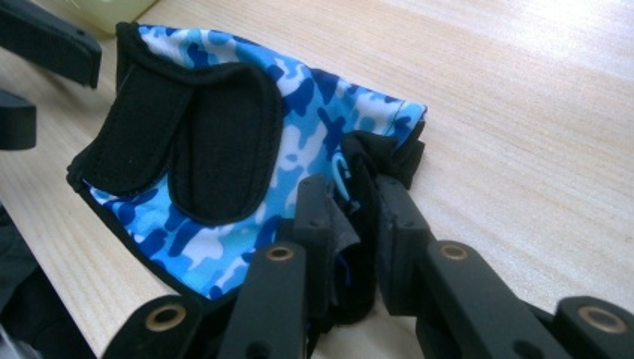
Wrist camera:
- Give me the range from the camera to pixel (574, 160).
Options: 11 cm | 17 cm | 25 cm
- 11 cm
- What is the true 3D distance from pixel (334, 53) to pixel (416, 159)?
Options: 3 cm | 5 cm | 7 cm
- 7 cm
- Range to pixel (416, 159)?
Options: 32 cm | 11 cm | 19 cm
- 11 cm
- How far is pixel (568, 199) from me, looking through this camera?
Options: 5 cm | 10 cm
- 10 cm
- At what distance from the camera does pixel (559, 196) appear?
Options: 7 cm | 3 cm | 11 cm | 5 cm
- 11 cm
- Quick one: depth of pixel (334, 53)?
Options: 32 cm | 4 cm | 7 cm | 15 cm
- 15 cm
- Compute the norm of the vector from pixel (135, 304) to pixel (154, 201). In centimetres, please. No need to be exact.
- 4 cm
